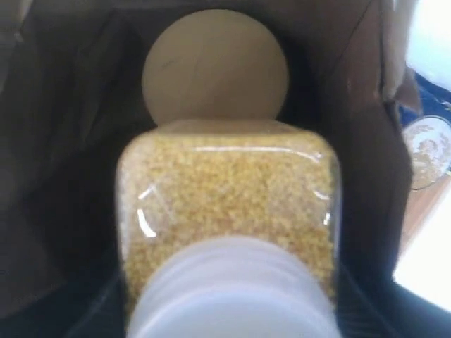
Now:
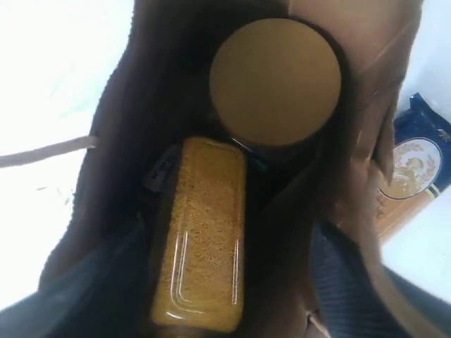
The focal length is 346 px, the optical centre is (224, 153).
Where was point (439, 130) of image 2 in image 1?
[444, 103]
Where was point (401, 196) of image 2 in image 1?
[422, 185]
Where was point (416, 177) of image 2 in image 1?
[432, 161]
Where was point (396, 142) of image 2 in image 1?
[402, 127]
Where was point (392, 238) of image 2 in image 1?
[422, 231]
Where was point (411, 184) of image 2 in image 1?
[429, 170]
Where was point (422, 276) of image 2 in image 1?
out of view
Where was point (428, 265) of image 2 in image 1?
out of view
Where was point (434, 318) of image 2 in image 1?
on the gripper
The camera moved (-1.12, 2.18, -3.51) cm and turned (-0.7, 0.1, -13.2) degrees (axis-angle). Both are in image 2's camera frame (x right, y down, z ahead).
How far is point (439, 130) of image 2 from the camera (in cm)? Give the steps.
In image 1: (444, 103)
Lens distortion: small
Without the rotation = (444, 103) rotated by (0.7, -0.1, 13.2) degrees = (449, 150)
Parallax in y = 150 − 130 = 20 px
Pixels from centre = 150 − 153 = -3 px
Depth = (focal length × move down − pixels from centre × move ahead) / parallax = (346 × 2.18 − (-3) × (-3.51)) / 20 = (754.28 − 10.53) / 20 = 743.75 / 20 = 37.2 cm
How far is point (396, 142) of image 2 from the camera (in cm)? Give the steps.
In image 1: (402, 127)
Lens distortion: small
Without the rotation = (402, 127) rotated by (0.7, -0.1, 13.2) degrees = (403, 164)
Parallax in y = 164 − 142 = 22 px
Pixels from centre = 164 − 153 = 11 px
Depth = (focal length × move down − pixels from centre × move ahead) / parallax = (346 × 2.18 − 11 × (-3.51)) / 22 = (754.28 − (-38.61)) / 22 = 792.89 / 22 = 36.0 cm
